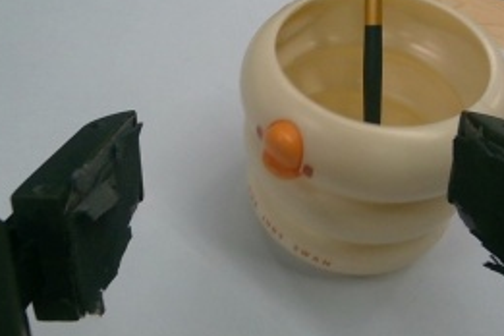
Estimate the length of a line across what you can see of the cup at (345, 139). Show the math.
Actual span ≈ 12.3 cm
Edges: (282, 246), (428, 0)
Span in pixels = sqrt((428 - 282)^2 + (246 - 0)^2) = 286 px
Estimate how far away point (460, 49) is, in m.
0.17
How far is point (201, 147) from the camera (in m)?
0.25
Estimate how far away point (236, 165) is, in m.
0.24
